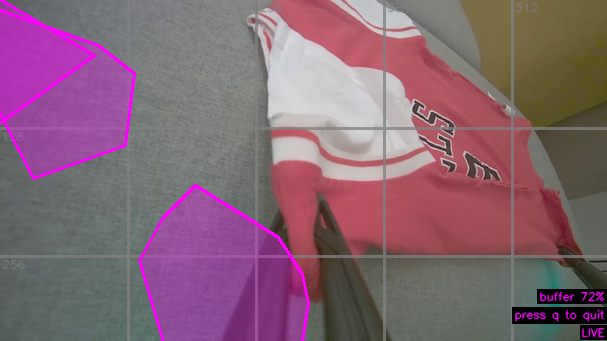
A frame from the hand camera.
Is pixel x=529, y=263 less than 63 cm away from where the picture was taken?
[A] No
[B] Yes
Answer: B
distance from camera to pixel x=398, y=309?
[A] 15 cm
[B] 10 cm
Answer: A
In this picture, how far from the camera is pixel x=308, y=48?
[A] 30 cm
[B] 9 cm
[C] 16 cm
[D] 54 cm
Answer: C
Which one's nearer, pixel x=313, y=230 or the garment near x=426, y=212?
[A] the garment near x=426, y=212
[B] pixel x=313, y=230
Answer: B
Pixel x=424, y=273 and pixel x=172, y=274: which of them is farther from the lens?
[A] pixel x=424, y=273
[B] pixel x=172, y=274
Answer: A
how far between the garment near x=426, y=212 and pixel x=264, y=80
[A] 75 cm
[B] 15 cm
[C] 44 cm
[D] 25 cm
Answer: B
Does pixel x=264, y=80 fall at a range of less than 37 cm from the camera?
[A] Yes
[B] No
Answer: A
